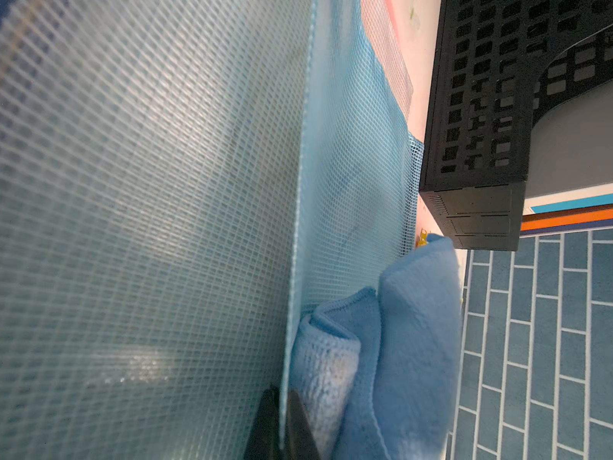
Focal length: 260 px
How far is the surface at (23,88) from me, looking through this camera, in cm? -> The surface at (23,88) sits about 4.9 centimetres away.
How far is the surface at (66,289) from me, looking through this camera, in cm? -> The surface at (66,289) sits about 5.4 centimetres away.
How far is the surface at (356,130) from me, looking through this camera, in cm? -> The surface at (356,130) sits about 15.6 centimetres away.
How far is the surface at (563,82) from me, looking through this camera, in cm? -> The surface at (563,82) sits about 32.9 centimetres away.
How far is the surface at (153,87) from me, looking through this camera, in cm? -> The surface at (153,87) sits about 6.7 centimetres away.
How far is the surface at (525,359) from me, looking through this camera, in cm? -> The surface at (525,359) sits about 61.3 centimetres away.
